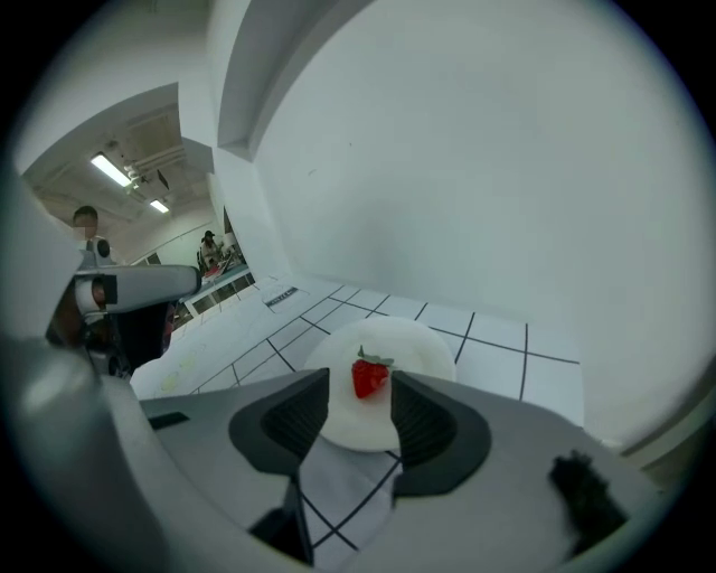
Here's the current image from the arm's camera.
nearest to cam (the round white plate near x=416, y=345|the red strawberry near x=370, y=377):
the red strawberry
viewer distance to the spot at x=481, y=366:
135mm
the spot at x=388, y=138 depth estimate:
235mm
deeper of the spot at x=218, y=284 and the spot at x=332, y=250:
the spot at x=218, y=284
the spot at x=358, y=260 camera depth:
452mm
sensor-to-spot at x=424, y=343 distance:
173mm
